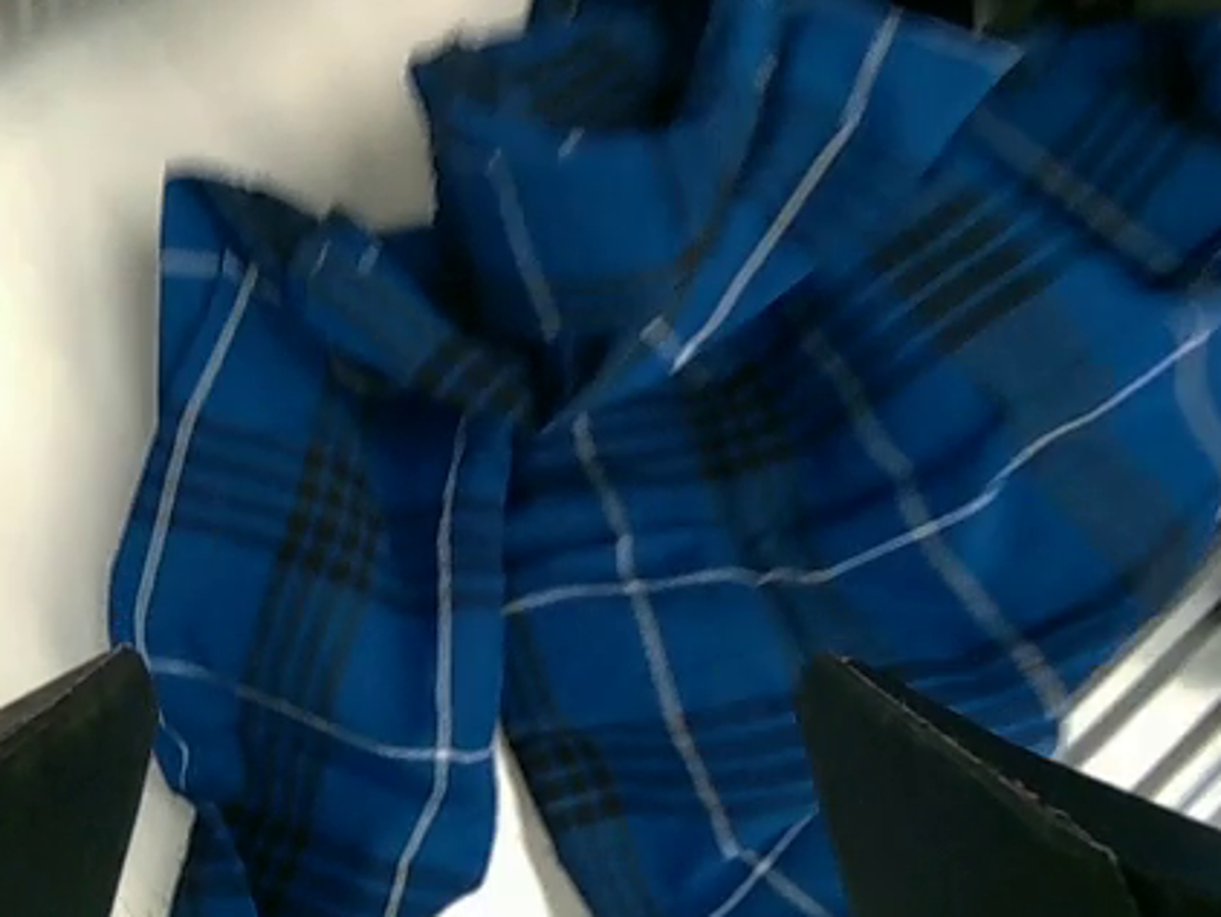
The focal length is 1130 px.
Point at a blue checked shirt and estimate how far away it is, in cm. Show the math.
Location: (820, 322)
Endpoints: (132, 519), (1211, 530)
Apparent size = √((1211 − 132)² + (530 − 519)²) = 1079 px
Physical size ≈ 33.4 cm
Depth = focal length × physical size / apparent size = 1130 × 33.4 / 1079 = 35.0 cm
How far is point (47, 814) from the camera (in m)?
0.113
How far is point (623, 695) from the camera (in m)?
0.354
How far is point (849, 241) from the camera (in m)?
0.332
